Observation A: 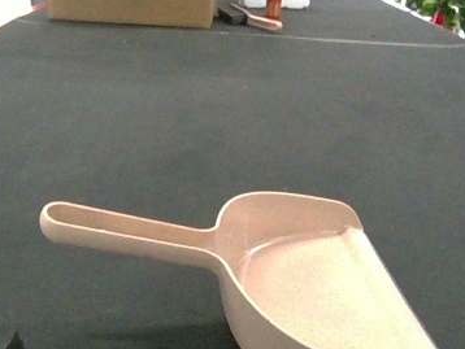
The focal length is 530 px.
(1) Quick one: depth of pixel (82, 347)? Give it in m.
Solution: 0.366
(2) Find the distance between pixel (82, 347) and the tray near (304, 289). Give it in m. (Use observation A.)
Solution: 0.183
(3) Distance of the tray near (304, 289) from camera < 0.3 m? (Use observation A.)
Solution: No
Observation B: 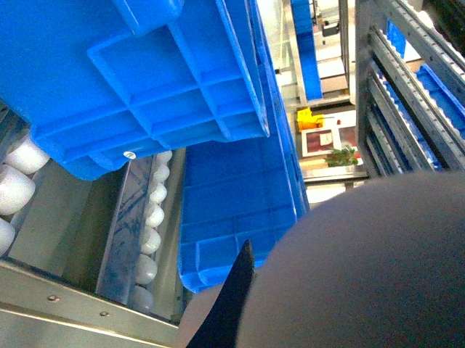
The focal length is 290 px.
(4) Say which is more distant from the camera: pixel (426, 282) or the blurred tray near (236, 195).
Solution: blurred tray near (236, 195)
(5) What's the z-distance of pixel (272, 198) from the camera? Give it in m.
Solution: 0.370
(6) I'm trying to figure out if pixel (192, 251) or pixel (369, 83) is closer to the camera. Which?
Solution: pixel (192, 251)
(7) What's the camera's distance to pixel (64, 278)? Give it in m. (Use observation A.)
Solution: 0.438
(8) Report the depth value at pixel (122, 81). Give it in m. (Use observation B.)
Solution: 0.170
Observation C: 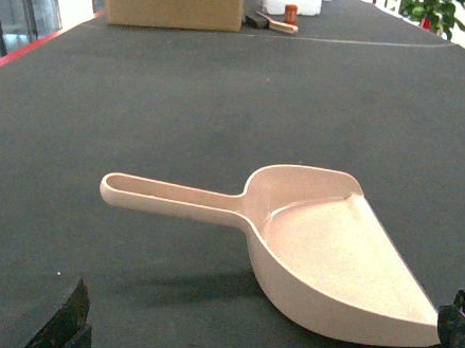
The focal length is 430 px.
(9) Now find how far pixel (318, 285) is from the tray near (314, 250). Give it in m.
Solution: 0.052
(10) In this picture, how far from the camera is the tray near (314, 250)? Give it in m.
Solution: 0.421
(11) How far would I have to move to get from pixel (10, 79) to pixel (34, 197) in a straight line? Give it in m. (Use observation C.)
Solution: 0.595
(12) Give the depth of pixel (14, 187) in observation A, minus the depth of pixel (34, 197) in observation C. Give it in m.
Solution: 0.085
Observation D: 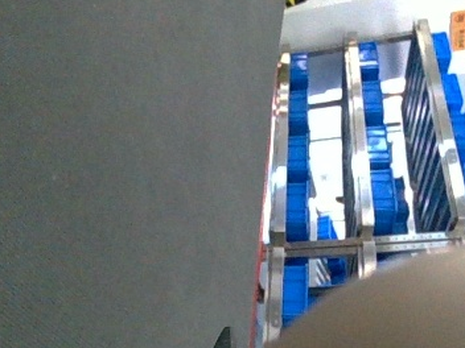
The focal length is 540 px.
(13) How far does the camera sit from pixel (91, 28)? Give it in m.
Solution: 0.386
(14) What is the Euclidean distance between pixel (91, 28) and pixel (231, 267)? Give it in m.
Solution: 0.373
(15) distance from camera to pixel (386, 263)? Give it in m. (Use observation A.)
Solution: 0.479
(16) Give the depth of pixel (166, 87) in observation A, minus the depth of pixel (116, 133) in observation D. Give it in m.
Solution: 0.612
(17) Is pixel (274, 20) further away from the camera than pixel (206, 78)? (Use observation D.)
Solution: Yes
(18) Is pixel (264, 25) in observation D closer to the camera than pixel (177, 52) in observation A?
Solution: Yes
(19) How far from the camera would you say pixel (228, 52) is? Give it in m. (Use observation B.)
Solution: 0.159
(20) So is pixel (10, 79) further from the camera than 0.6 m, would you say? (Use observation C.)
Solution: Yes
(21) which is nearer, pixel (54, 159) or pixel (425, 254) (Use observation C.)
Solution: pixel (425, 254)
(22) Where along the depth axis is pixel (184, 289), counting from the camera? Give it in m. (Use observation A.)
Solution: 0.429
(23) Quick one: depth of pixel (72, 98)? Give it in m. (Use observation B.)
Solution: 0.177
